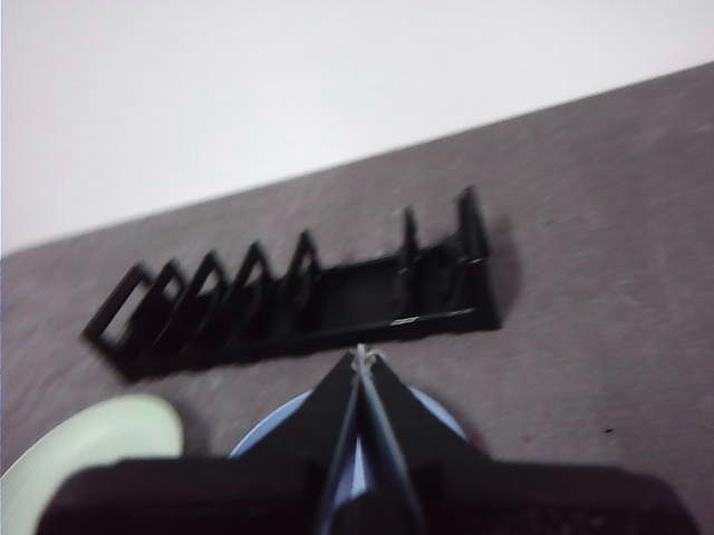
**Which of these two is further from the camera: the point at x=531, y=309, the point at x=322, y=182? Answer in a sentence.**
From the camera's viewpoint, the farther of the point at x=531, y=309 and the point at x=322, y=182 is the point at x=322, y=182.

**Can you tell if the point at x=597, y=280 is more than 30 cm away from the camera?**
Yes.

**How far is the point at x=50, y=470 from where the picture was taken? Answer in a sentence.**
The range from the camera to the point at x=50, y=470 is 46.8 cm.

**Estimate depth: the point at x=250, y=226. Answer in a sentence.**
Relative to the camera, the point at x=250, y=226 sits at a depth of 73.5 cm.

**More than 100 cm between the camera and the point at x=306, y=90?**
No.

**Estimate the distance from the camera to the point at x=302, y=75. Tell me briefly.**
The depth of the point at x=302, y=75 is 71.4 cm.

